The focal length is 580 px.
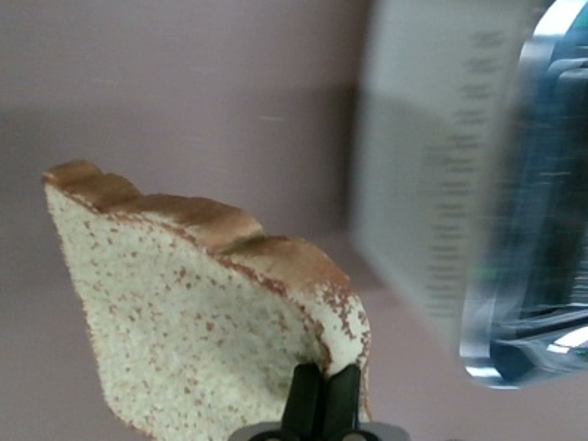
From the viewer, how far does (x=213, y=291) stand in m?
0.168

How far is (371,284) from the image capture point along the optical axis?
493mm

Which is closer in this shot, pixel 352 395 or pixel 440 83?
pixel 352 395

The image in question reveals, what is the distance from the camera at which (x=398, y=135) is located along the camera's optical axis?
1.202 ft

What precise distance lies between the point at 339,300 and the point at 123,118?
26.0cm

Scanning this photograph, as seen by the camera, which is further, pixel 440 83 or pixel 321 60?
pixel 321 60

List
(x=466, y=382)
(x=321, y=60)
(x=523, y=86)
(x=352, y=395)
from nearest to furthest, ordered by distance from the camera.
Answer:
(x=352, y=395)
(x=523, y=86)
(x=321, y=60)
(x=466, y=382)

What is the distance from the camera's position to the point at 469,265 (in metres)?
0.296

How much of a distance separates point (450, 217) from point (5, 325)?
0.302 m

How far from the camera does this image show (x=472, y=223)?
28.9 centimetres

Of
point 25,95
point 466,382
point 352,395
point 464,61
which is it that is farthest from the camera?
point 466,382

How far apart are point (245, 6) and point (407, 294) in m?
0.212

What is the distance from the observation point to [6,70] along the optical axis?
0.339m

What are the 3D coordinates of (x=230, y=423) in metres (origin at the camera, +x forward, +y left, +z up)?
(0.189, 0.019, -0.064)

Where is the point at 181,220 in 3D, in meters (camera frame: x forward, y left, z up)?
(0.172, 0.032, 0.000)

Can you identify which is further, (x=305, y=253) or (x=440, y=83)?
(x=440, y=83)

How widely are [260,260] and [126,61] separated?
0.239 metres

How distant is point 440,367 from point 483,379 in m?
0.260

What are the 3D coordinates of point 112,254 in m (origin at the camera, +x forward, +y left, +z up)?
(0.184, 0.055, -0.010)

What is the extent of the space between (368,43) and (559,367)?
0.246m

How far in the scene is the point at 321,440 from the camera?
0.438 feet

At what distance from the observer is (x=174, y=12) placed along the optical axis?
1.148ft

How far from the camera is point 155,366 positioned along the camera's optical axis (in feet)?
0.644
